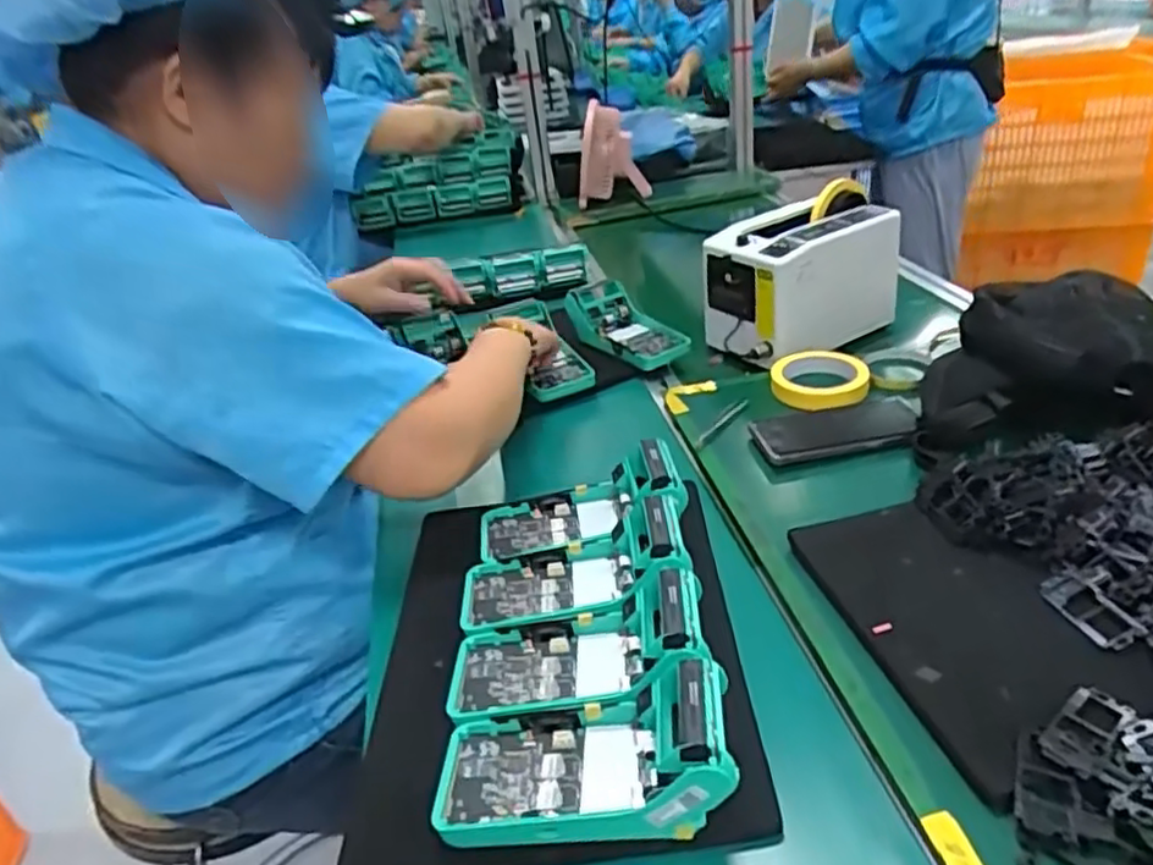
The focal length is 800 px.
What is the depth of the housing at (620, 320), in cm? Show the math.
Edge pixels: (571, 290), (667, 365)
Real size ≈ 15.4 cm
Apparent size = sqrt((667 - 571)^2 + (365 - 290)^2) = 122 px
Distance from the camera = focal length * real size / apparent size = 800 * 15.4 / 122 = 101.0 cm
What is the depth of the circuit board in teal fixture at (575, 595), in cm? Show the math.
Edge pixels: (462, 591), (689, 566)
Real size ≈ 16.9 cm
Apparent size = sqrt((689 - 462)^2 + (591 - 566)^2) = 228 px
Distance from the camera = focal length * real size / apparent size = 800 * 16.9 / 228 = 59.3 cm
